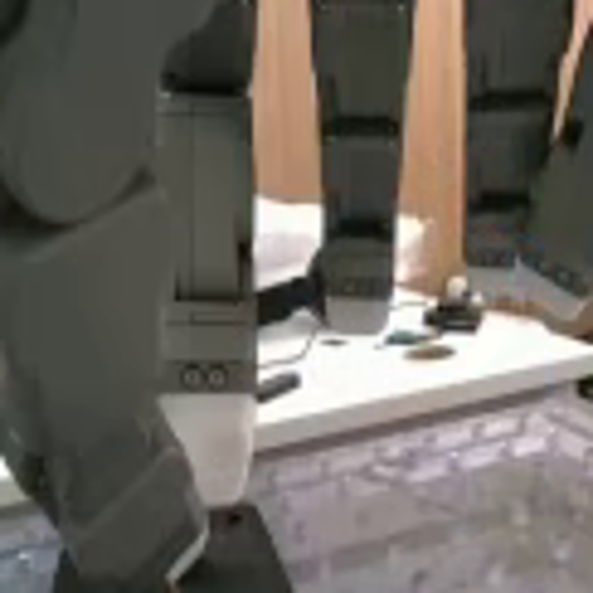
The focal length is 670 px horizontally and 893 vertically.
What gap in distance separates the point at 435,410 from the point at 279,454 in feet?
0.504

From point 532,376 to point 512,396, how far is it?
0.079 ft

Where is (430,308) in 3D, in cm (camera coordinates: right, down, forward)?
(18.2, 1.3, 90.4)

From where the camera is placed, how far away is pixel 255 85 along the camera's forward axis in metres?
2.495

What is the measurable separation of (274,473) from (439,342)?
519mm

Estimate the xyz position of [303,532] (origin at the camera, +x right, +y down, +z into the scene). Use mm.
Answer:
(3, 64, 237)

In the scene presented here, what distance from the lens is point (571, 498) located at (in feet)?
0.777

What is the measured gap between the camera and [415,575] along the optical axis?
0.202 metres

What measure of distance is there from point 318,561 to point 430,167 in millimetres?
2558

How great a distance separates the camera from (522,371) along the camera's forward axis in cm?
65.4

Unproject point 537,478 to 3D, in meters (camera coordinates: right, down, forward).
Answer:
(0.095, 0.054, 0.257)

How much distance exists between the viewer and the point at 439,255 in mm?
2708

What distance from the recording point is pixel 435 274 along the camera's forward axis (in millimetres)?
2705

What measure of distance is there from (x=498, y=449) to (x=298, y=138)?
2.291 metres

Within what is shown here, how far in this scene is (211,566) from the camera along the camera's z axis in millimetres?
202

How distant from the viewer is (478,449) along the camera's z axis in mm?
291

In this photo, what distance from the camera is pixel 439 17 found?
8.716ft
